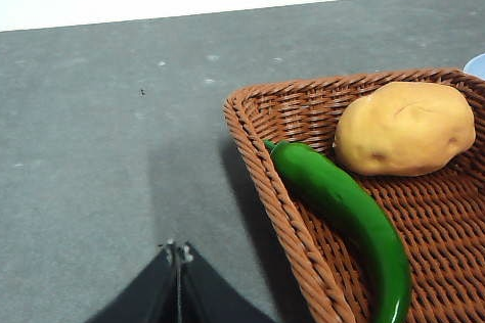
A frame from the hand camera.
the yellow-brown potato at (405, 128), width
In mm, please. 88 millimeters
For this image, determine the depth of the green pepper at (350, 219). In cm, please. 26.3 centimeters
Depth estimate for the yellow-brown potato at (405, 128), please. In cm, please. 29.2 centimeters
